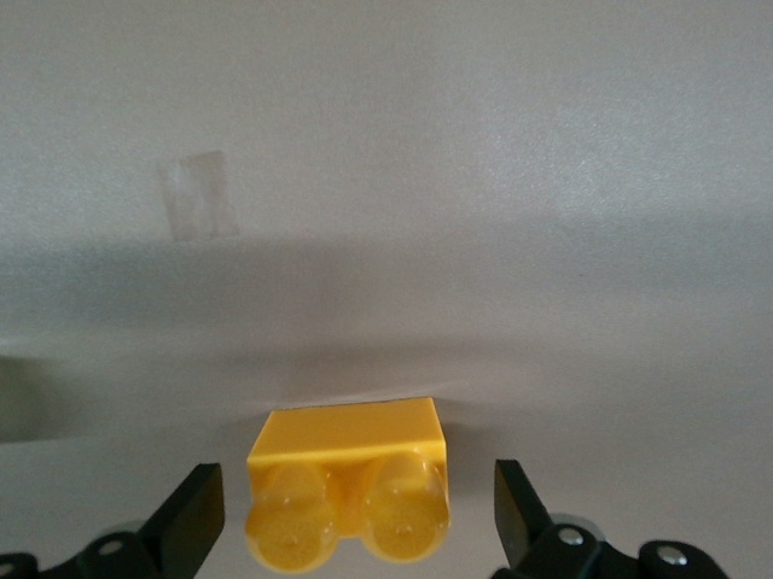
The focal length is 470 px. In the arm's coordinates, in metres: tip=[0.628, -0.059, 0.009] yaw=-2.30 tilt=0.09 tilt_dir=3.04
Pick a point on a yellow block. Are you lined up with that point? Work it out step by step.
Yellow block: at (350, 489)
Where the gripper would land: (360, 471)
Error right in the picture ~ -0.003 m
Error up in the picture ~ 0.003 m
Picture right, in the arm's axes = (cos(yaw), sin(yaw)) = (cos(-2.30), sin(-2.30)) = (-0.666, -0.746)
Picture up, in the arm's axes = (-sin(yaw), cos(yaw)) = (0.746, -0.666)
Move = error right * picture right + error up * picture up = -0.003 * (-0.666, -0.746) + 0.003 * (0.746, -0.666) = (0.004, 0.000) m
Goal = tip + move = (0.628, -0.059) + (0.004, 0.000) = (0.632, -0.059) m
Length of the move = sqrt(0.004**2 + 0.000**2) = 0.004 m
Lined up (within 0.02 m)? 0.004 < 0.02, so yes
